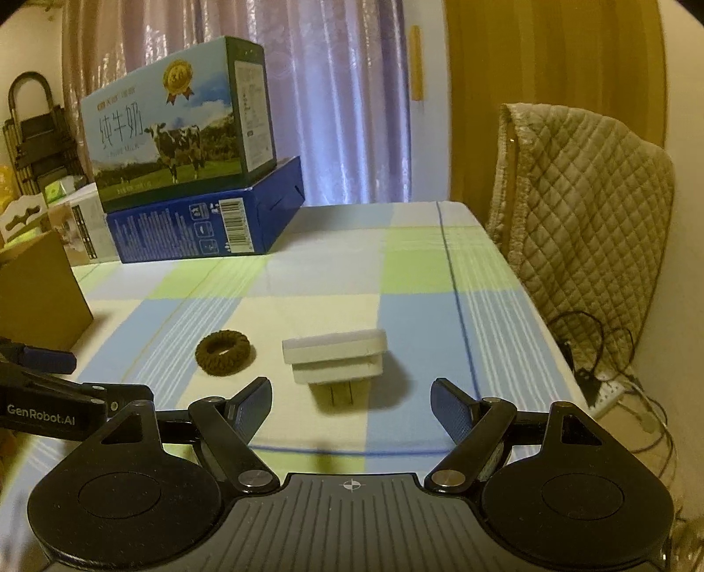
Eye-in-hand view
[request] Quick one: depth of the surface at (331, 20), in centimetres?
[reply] around 95.0 centimetres
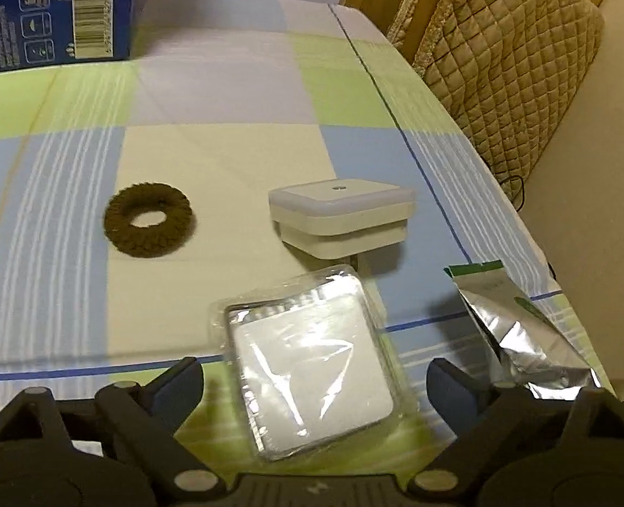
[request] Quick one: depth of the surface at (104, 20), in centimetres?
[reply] around 26.6 centimetres
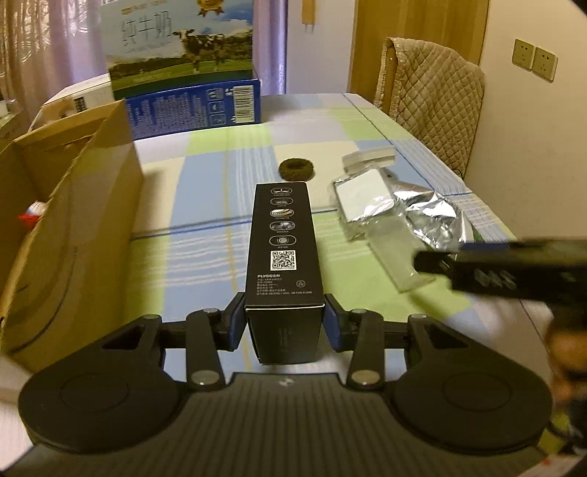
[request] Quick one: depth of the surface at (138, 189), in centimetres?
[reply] around 33.9 centimetres
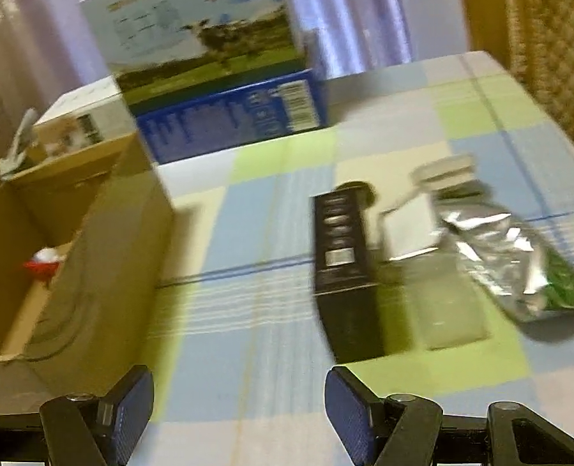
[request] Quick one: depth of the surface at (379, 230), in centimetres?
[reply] around 48.1 centimetres
